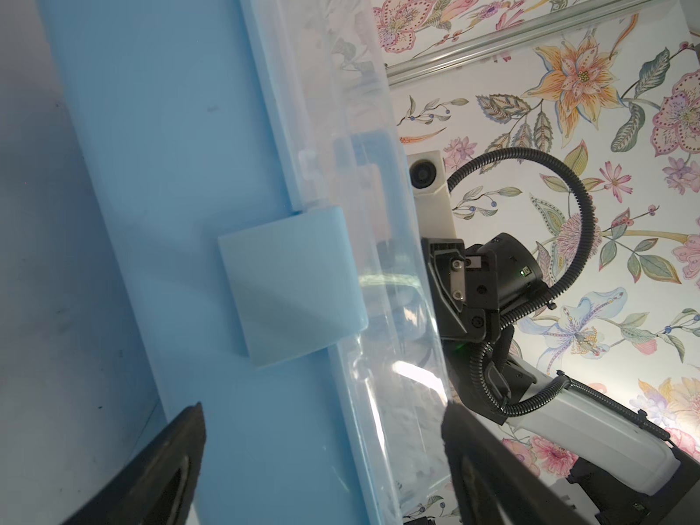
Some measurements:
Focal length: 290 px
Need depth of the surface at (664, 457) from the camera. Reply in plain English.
The photo places the surface at (664, 457) at a depth of 31.0 centimeters.
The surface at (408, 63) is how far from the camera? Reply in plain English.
The distance from the camera to the surface at (408, 63) is 69.0 centimeters.
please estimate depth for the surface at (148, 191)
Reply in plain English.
The estimated depth of the surface at (148, 191) from the camera is 8.5 centimeters.
